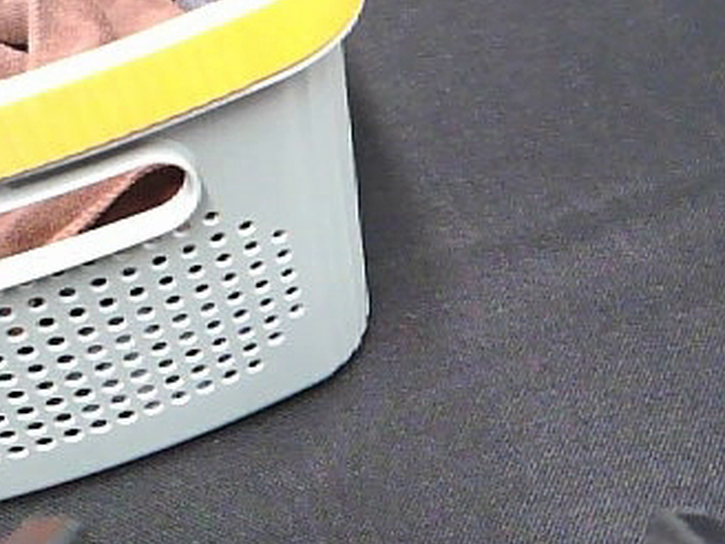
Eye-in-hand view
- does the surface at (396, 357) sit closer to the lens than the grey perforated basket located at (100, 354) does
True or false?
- False.
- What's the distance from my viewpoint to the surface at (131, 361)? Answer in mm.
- About 382 millimeters.
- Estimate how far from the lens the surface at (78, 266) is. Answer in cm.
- It's 34.0 centimeters away.
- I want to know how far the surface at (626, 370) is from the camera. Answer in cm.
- The depth is 43.9 centimeters.
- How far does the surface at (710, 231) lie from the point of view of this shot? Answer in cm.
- Depth: 48.4 centimeters.
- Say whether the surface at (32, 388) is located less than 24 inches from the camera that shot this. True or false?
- True.
